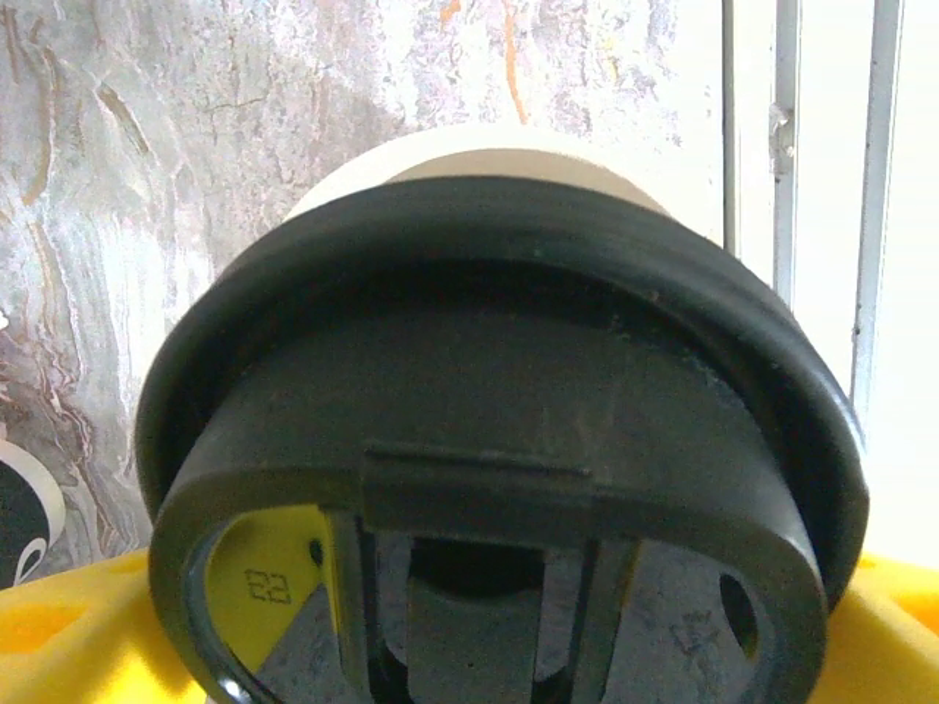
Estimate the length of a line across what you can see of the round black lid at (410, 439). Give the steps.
Actual size ≈ 8.6 cm
Edges: (137, 439), (860, 439)
Size in the image = 860 − 137 = 723 px
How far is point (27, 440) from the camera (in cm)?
23.3
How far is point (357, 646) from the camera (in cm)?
6.9
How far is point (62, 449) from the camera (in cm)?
23.3
